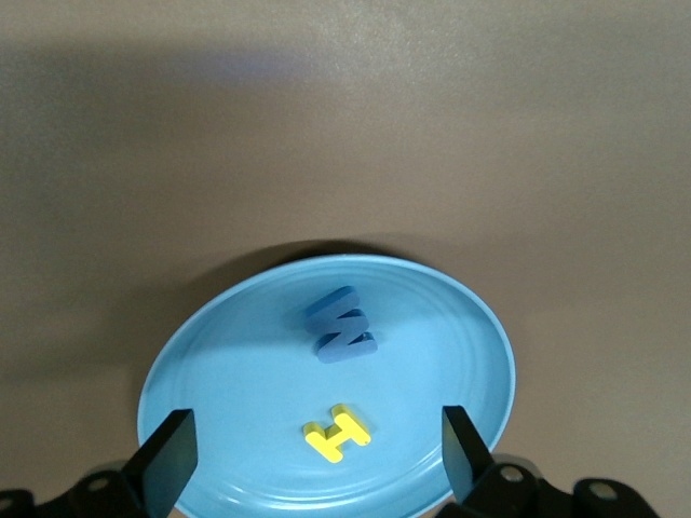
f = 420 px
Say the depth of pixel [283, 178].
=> 18.6 centimeters
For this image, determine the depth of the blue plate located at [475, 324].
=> 21.9 centimeters
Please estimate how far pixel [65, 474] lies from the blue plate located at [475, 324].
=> 24.1 centimeters
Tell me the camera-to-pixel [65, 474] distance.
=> 23.2 centimeters
